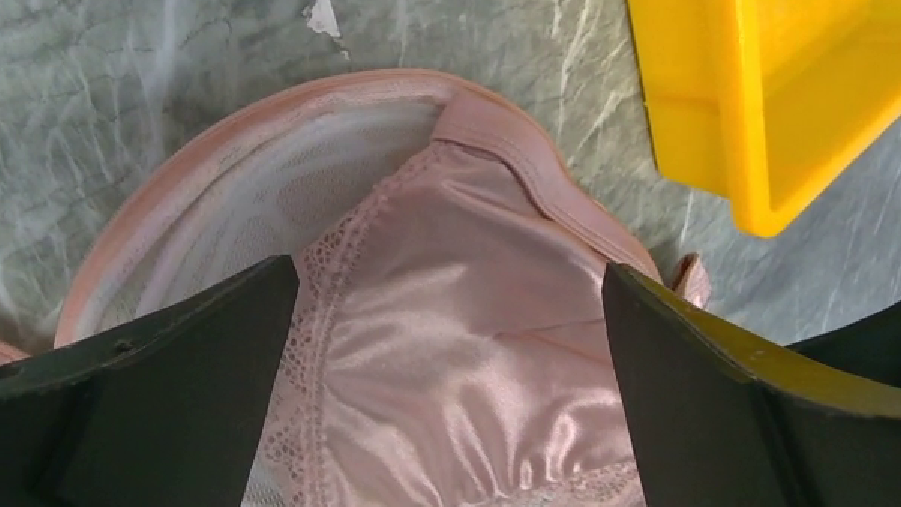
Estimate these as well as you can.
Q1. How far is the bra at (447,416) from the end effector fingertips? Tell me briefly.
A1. The bra at (447,416) lies roughly 70 mm from the fingertips.

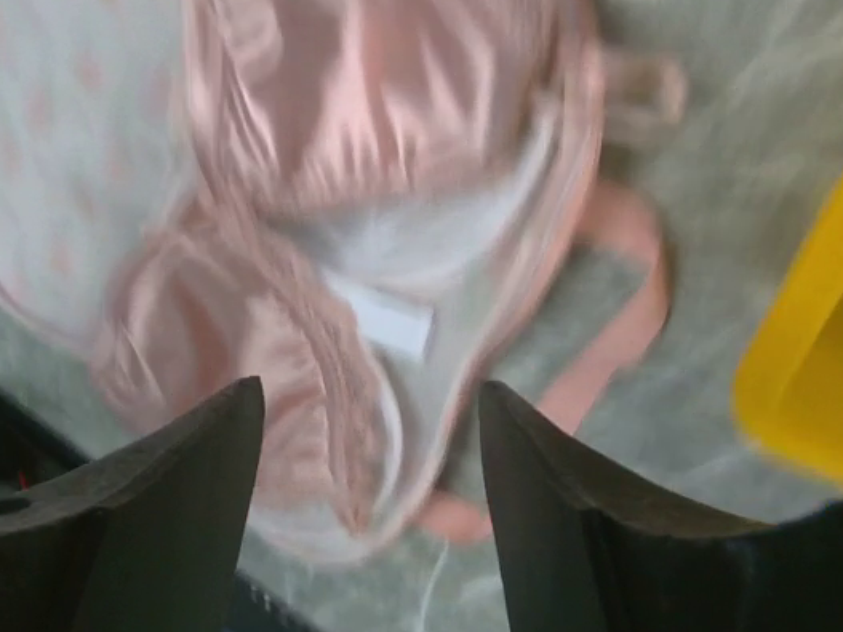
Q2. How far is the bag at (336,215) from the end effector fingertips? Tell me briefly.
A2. The bag at (336,215) lies roughly 132 mm from the fingertips.

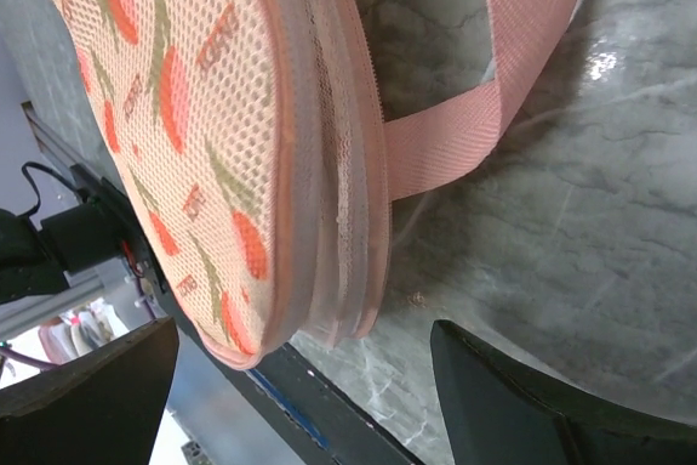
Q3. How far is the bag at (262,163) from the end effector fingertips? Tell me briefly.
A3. The bag at (262,163) lies roughly 57 mm from the fingertips.

